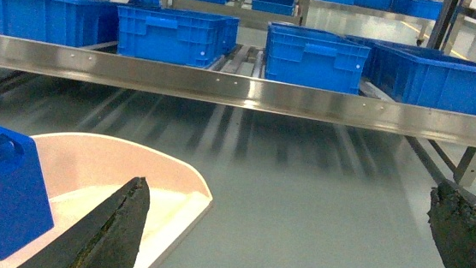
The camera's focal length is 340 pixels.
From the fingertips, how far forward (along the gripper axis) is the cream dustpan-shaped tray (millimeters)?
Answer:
about 175 mm
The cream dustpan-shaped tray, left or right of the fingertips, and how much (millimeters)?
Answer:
left 167 mm
